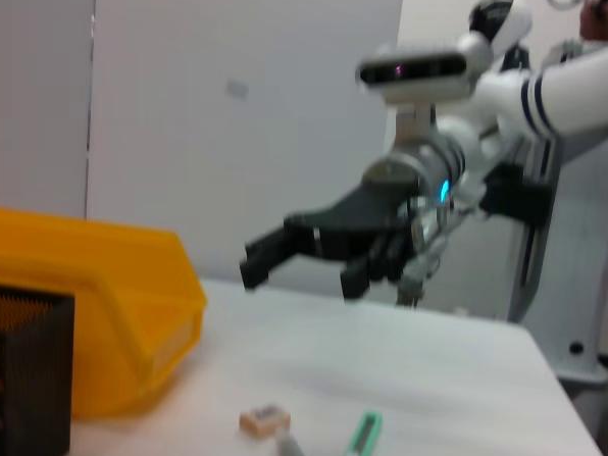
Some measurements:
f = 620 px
What's the camera's distance to the eraser seen at (266,420)?
Answer:
17.9 in.
Check the photo: how much farther is the surface at (340,144) than the surface at (415,435)?
Answer:
14.3 in.
From where this photo was taken, how far away is the knife seen at (356,446)?
Answer:
17.4 in.
Estimate how far the knife seen at (356,446) lies from the eraser seen at (266,420) in the physical scene.
Answer:
2.6 in.
So which is further, the surface at (588,192) or the surface at (6,206)?
Answer:
The surface at (588,192).
Looking at this photo, is the surface at (78,299) or the surface at (521,178) farther from where the picture was taken?
Answer:
The surface at (521,178).
What distance separates the surface at (573,237) from the camera?
Answer:
77.6 in.
